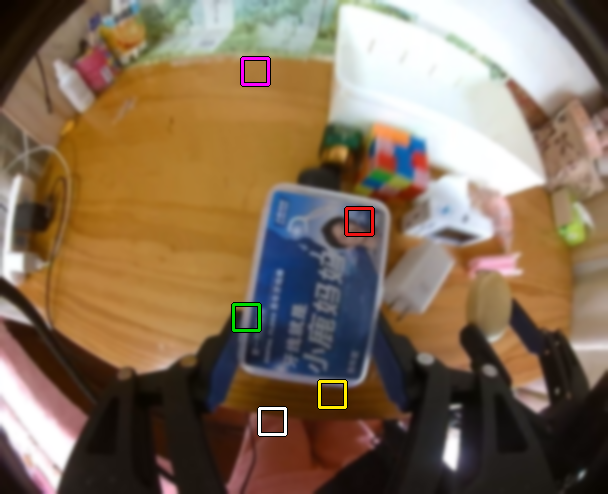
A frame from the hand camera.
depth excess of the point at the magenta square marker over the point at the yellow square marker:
0.049 meters.
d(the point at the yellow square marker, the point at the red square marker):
0.174 meters.
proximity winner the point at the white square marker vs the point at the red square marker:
The point at the red square marker.
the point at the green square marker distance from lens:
0.095 meters.
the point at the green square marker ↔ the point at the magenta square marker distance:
0.317 meters.
